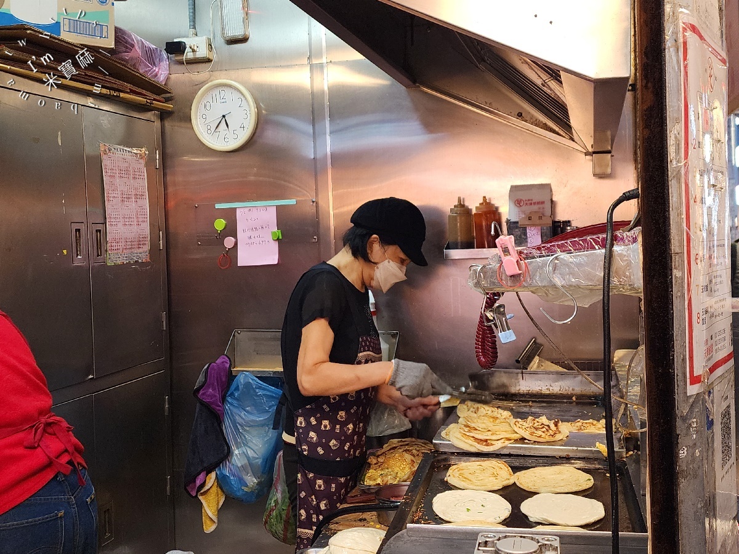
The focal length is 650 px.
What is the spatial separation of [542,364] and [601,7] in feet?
7.83

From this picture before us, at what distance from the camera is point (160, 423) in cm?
377

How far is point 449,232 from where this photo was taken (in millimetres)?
3396

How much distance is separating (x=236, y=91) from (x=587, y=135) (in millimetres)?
2058

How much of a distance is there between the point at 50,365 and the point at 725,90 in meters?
2.94

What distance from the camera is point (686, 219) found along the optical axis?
0.66 meters

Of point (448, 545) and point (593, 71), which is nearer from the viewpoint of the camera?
point (593, 71)

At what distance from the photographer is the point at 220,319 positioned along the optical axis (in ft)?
12.5

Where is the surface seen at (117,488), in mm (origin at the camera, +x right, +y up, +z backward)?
(-1302, -1092, -3371)

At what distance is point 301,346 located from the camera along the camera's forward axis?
2490 millimetres

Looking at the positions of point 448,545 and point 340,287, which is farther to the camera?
point 340,287

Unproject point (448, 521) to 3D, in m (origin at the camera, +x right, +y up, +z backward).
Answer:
(0.20, -0.63, -1.67)

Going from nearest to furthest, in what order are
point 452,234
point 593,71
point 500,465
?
point 593,71
point 500,465
point 452,234

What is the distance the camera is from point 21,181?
289 cm

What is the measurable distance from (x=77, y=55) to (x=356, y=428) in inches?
84.9

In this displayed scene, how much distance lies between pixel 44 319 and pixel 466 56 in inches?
90.4

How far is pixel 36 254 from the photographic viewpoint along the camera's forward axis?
2934mm

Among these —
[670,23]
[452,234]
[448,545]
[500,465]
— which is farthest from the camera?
[452,234]

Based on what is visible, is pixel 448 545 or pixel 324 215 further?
pixel 324 215

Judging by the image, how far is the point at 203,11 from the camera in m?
3.74

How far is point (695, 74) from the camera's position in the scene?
0.68m

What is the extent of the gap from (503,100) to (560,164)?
444mm

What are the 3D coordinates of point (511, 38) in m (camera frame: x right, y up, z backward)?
(0.23, 0.39, -1.07)
